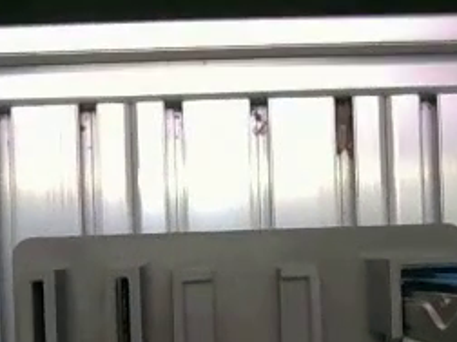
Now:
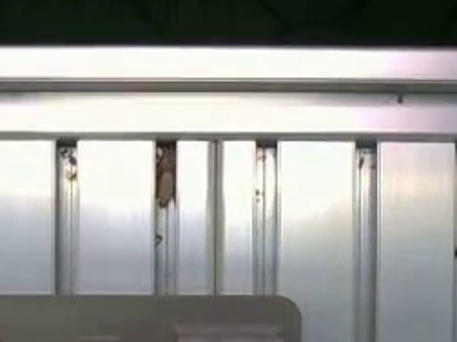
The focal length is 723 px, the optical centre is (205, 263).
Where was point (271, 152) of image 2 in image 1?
[428, 105]
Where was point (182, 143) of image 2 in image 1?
[356, 98]
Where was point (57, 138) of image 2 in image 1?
[250, 97]
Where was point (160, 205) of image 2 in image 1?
[337, 152]
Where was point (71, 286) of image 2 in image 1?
[267, 223]
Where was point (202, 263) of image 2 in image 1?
[377, 199]
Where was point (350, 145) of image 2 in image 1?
out of view
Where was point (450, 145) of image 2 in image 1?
out of view
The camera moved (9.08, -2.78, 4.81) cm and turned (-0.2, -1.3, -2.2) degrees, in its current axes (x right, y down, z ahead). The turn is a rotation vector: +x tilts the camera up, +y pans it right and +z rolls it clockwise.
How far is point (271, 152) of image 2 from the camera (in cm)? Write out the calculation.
In image 1: (428, 105)
Lens distortion: small
With the camera's turn undone = (428, 105) rotated by (0.2, 1.3, 2.2) degrees = (452, 110)
Parallax in x = 452 - 271 = 181 px
Pixels from centre = 452 - 205 = 247 px
Depth = (focal length · move right - pixels from centre · move ahead) / parallax = (723 · 9.08 - 247 · 4.81) / 181 = (6564.84 - 1188.07) / 181 = 5376.77 / 181 = 29.7 cm
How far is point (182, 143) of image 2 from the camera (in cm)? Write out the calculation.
In image 1: (356, 98)
Lens distortion: small
With the camera's turn undone = (356, 98) rotated by (0.2, 1.3, 2.2) degrees = (380, 101)
Parallax in x = 380 - 182 = 198 px
Pixels from centre = 380 - 205 = 175 px
Depth = (focal length · move right - pixels from centre · move ahead) / parallax = (723 · 9.08 - 175 · 4.81) / 198 = (6564.84 - 841.75) / 198 = 5723.09 / 198 = 28.9 cm
